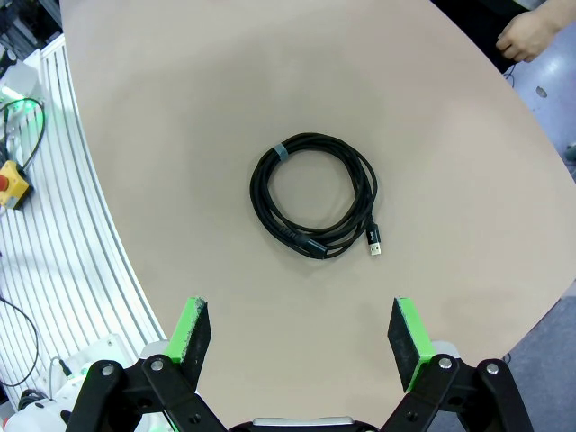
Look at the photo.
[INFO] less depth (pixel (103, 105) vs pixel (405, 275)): Pixel (405, 275)
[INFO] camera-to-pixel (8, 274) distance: 53.1 cm
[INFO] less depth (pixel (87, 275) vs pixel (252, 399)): Pixel (252, 399)
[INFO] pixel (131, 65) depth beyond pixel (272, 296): 7.3 cm
